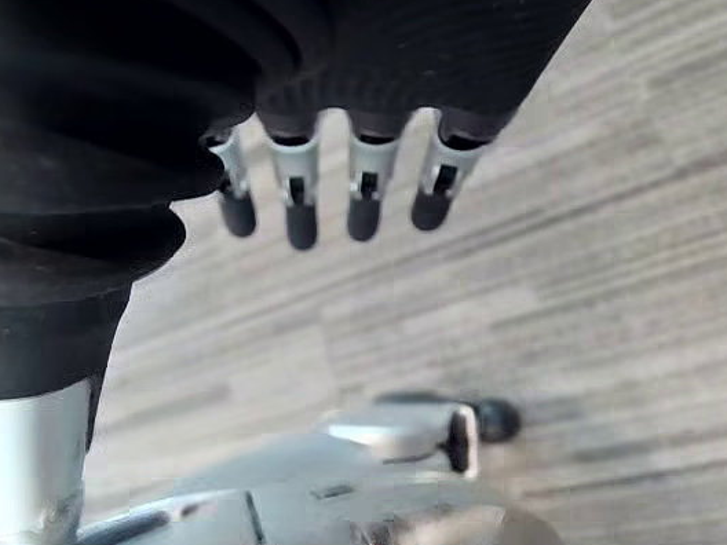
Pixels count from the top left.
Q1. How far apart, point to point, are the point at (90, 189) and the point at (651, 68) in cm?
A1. about 69.0 cm

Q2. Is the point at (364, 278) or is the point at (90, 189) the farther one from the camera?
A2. the point at (364, 278)

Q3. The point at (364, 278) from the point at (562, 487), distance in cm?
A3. about 36.2 cm

